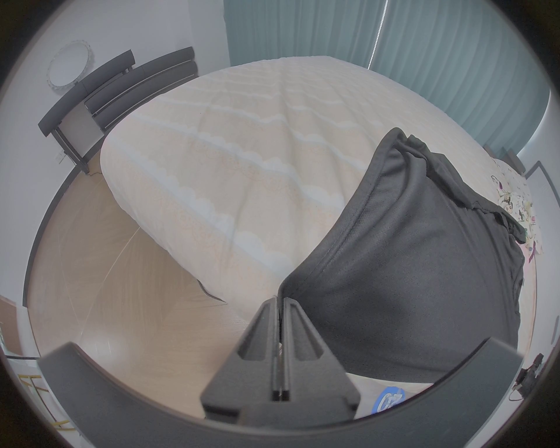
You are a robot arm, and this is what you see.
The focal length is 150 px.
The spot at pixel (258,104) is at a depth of 214 mm.
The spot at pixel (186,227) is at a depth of 126 mm.
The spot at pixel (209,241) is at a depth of 121 mm.
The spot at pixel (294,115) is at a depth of 201 mm.
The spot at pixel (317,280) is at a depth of 109 mm.
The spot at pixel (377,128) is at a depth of 205 mm.
